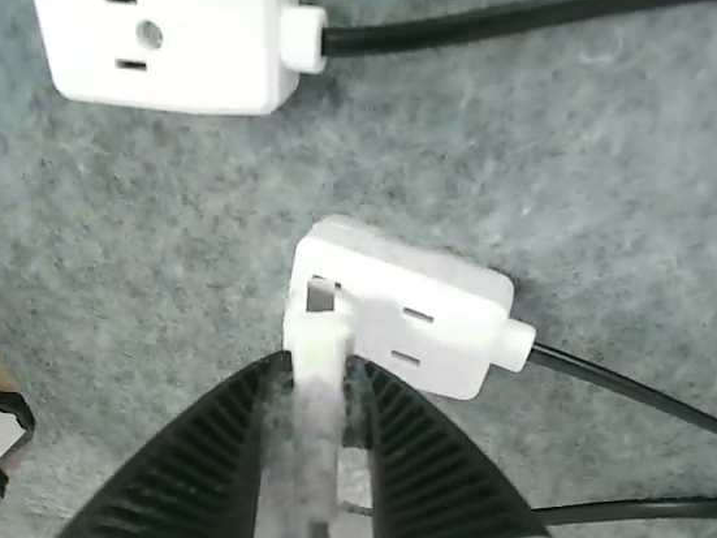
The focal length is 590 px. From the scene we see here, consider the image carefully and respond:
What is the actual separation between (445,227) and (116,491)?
91mm

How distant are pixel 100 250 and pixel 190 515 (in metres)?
0.115

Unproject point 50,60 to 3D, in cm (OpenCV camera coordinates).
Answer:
(-6.7, -4.5, 12.8)

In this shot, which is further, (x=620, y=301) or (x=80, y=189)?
(x=80, y=189)

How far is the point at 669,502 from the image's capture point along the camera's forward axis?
0.167 metres

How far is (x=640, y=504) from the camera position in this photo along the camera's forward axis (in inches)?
6.69

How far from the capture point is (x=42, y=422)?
0.777 ft

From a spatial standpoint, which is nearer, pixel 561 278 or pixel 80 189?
pixel 561 278

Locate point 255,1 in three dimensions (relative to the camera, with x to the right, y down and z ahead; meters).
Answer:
(-0.020, -0.051, 0.113)

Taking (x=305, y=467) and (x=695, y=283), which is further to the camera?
(x=695, y=283)

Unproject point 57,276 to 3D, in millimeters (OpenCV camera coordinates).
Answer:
(-97, 3, 190)

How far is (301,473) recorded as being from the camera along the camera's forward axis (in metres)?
0.113

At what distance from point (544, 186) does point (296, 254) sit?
0.060 m

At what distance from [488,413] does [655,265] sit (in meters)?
0.063

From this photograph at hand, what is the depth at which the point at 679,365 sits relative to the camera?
146 millimetres

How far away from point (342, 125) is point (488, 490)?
0.281 feet

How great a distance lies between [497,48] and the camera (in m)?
0.121

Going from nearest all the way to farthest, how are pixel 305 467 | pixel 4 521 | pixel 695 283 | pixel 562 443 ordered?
pixel 305 467, pixel 695 283, pixel 562 443, pixel 4 521

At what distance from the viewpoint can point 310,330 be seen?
0.125 m

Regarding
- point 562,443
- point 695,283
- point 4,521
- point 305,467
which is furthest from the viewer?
point 4,521

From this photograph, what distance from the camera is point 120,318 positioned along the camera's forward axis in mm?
191

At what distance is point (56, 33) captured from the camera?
0.406 ft
